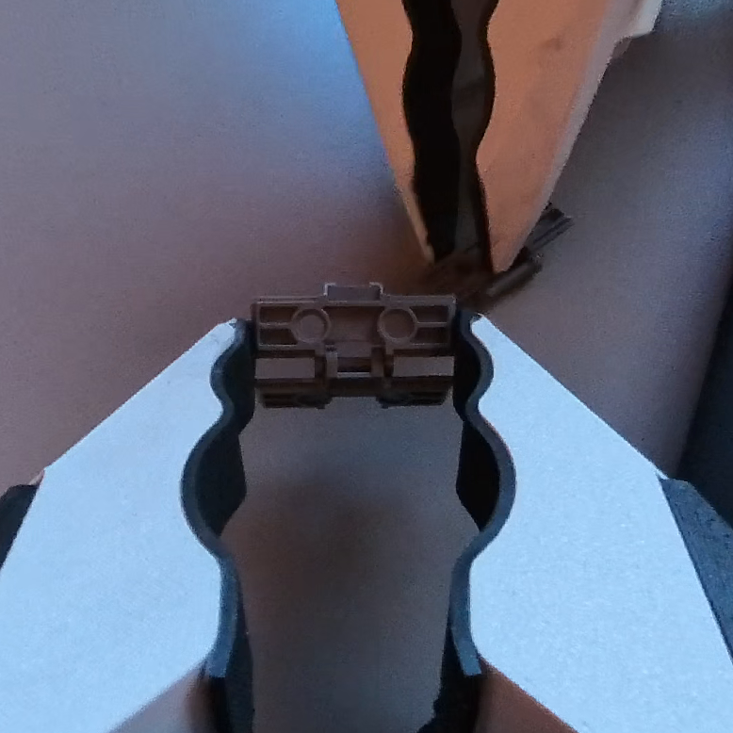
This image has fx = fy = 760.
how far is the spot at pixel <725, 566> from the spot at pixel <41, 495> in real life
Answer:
about 7.9 centimeters
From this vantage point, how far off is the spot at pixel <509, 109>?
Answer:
about 15.2 centimeters
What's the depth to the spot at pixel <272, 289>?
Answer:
about 19.1 centimeters
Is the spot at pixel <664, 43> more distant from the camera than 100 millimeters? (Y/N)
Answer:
Y
